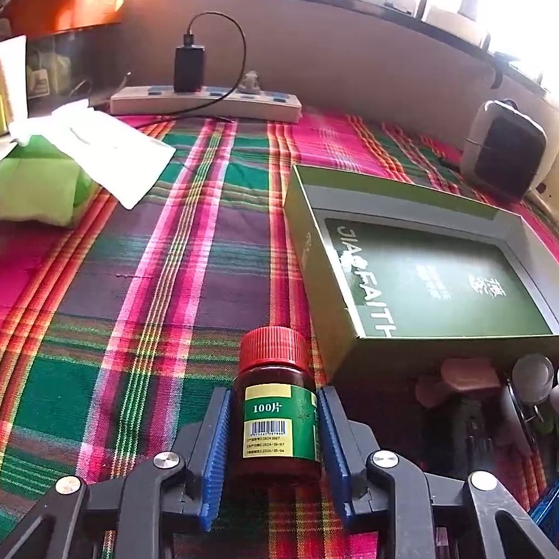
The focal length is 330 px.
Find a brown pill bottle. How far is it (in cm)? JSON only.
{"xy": [273, 444], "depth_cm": 9.6}
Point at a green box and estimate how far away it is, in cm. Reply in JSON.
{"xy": [416, 277], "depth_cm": 20.8}
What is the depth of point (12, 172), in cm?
14.8
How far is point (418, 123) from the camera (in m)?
0.499
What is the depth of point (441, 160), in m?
0.413
